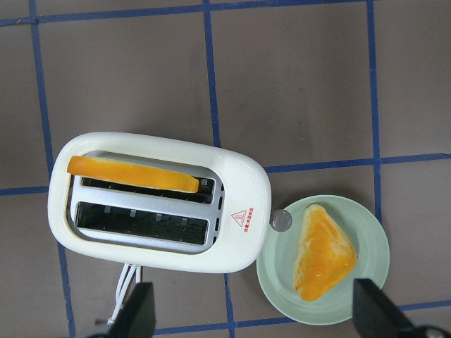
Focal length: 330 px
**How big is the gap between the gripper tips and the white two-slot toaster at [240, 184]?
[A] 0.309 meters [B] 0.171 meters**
B

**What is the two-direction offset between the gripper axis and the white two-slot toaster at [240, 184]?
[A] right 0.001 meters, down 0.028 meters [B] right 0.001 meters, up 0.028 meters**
B

